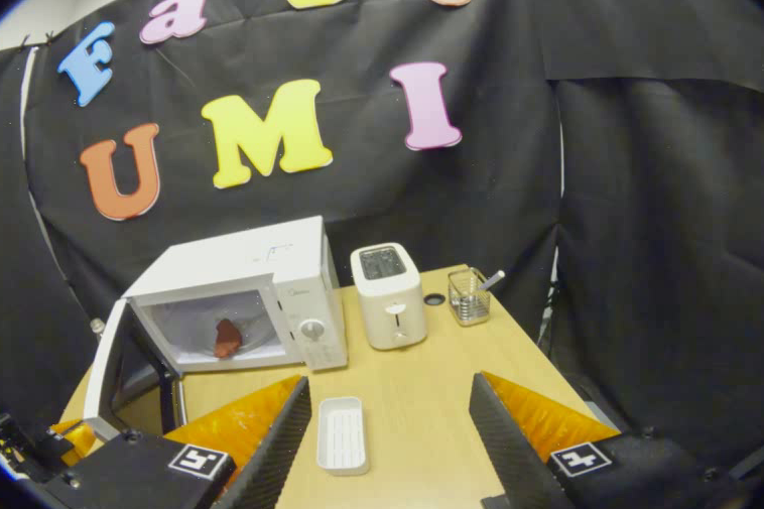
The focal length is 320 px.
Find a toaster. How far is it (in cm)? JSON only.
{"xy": [389, 293], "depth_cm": 59.9}
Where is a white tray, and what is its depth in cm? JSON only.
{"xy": [342, 434], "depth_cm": 44.9}
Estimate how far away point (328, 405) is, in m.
0.497
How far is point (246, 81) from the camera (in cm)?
77.0
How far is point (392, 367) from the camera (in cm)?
60.7
